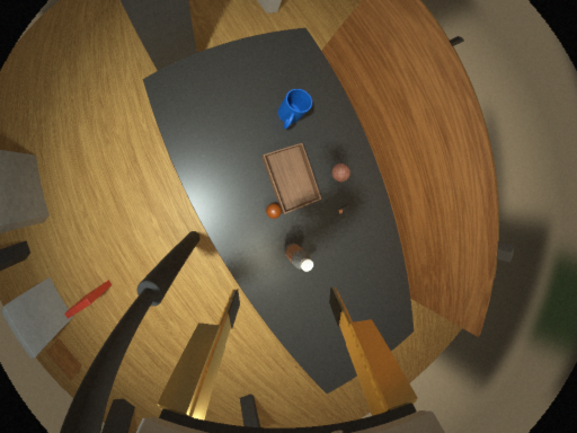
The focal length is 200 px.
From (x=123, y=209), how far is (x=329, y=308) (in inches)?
56.53

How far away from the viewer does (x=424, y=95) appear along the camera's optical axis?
18.86 inches

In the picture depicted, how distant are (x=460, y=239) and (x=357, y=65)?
83.9 cm

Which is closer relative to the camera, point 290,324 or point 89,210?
point 290,324

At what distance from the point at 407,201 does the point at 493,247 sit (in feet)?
1.511

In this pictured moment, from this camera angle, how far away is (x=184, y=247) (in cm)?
88.6

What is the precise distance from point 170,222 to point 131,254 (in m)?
0.424

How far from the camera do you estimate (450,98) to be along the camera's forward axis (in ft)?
1.307

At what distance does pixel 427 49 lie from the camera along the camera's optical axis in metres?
0.353

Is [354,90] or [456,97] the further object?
[354,90]

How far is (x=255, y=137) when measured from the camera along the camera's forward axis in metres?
0.534

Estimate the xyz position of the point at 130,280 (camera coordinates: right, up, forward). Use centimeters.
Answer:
(-120.5, -48.5, 114.2)

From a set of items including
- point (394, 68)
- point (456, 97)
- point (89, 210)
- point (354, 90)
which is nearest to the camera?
point (456, 97)

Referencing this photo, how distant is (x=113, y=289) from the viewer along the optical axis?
109.9 cm

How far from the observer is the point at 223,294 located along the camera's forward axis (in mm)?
1355

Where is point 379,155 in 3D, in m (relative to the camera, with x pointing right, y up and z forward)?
(0.435, 0.294, 0.865)

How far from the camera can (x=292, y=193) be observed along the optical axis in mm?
579
